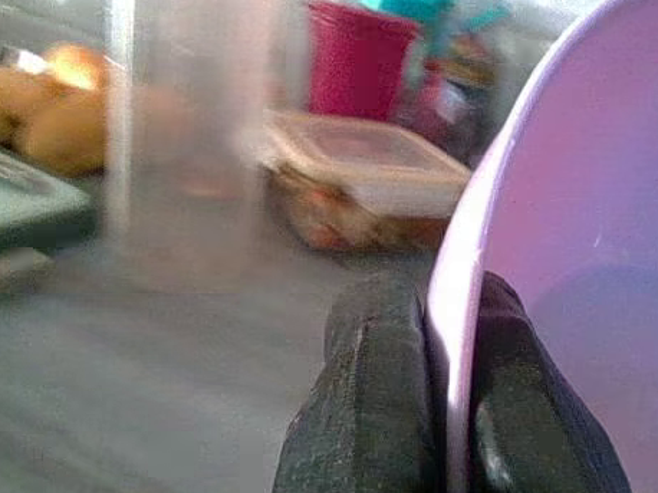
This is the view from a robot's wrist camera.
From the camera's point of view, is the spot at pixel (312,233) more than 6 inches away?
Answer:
Yes
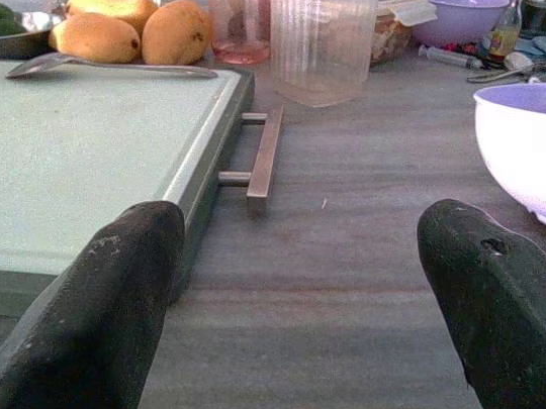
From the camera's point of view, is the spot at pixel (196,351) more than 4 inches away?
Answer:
Yes
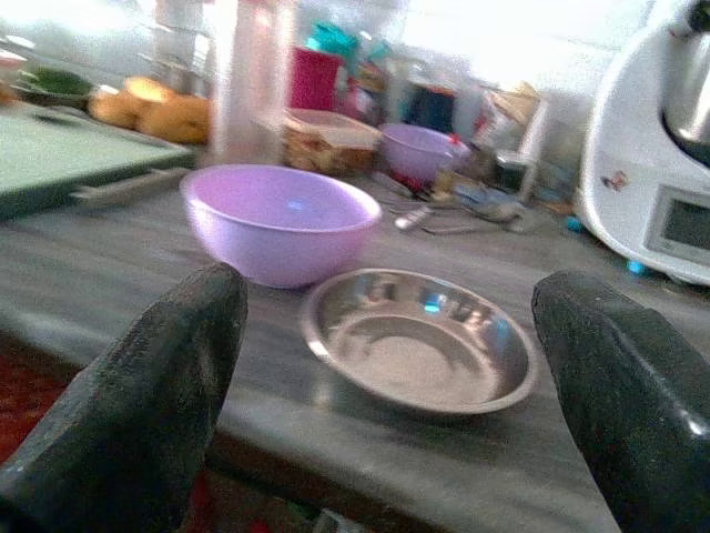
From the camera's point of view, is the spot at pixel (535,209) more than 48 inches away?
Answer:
No
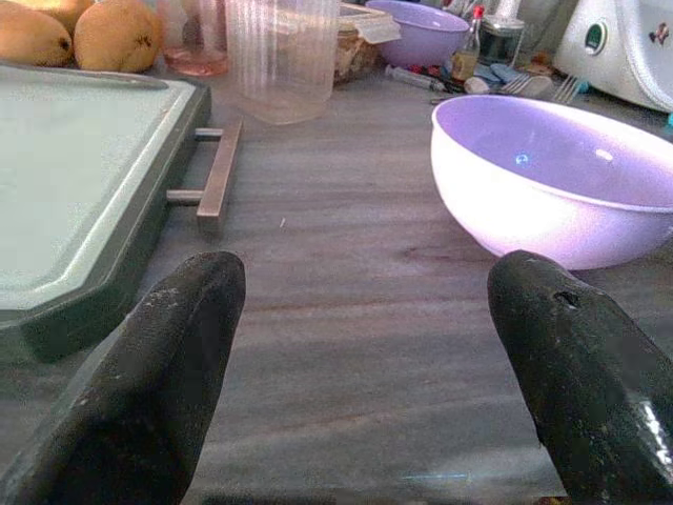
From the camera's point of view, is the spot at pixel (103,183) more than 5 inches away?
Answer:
Yes
